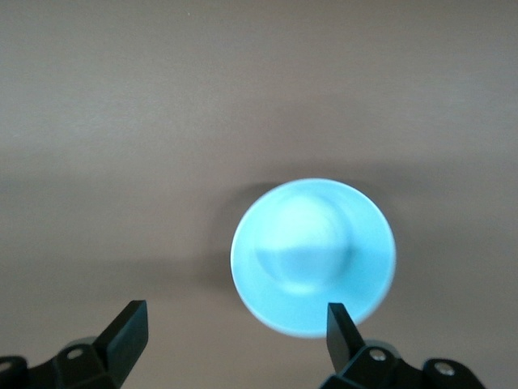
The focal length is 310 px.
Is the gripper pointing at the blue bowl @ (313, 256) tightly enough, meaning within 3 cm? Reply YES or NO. NO
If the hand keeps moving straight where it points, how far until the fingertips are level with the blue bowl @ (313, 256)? approx. 4.2 in
